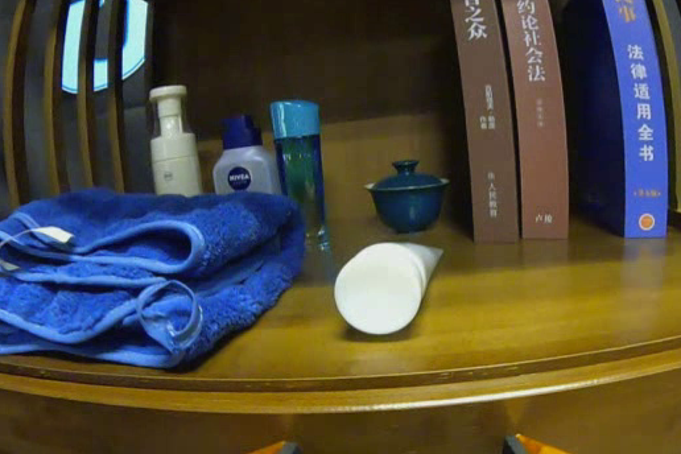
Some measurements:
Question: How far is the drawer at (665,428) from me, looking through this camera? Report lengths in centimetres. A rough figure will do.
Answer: 13 centimetres

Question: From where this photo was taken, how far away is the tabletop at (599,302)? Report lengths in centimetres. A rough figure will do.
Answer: 19 centimetres

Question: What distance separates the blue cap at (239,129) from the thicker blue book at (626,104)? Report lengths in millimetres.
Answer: 322 millimetres

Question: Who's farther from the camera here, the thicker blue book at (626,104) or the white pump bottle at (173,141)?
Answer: the white pump bottle

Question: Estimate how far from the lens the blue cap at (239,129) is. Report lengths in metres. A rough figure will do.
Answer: 0.35 metres

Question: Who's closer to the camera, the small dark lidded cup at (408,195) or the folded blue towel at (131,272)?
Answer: the folded blue towel

